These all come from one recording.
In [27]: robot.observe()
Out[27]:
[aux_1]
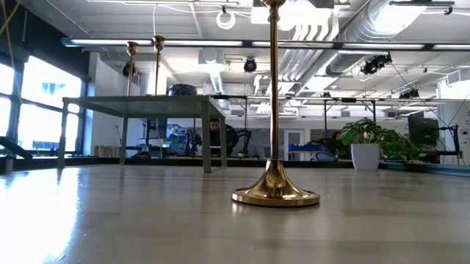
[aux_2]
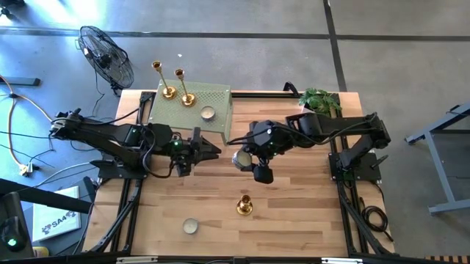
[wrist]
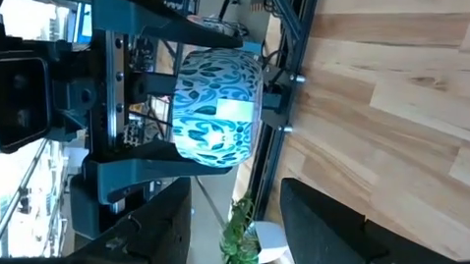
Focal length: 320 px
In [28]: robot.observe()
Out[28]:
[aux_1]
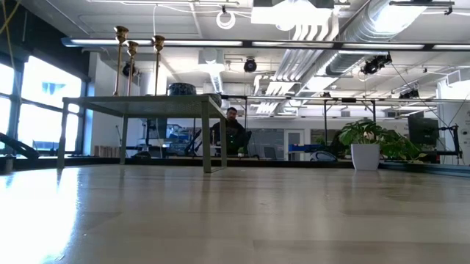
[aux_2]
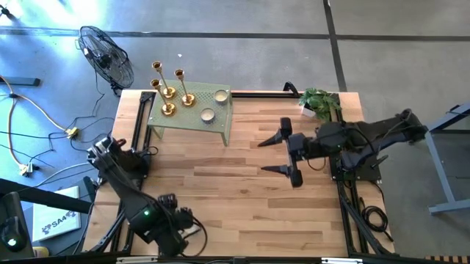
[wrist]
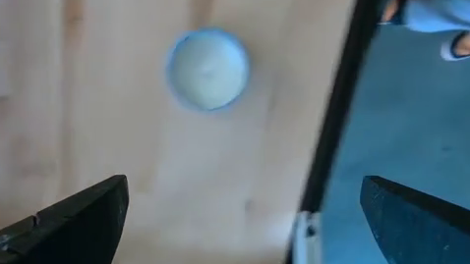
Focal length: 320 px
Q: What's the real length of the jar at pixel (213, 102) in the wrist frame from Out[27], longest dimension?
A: 5.9 centimetres
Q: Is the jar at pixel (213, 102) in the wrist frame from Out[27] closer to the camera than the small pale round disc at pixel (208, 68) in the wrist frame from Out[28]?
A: yes
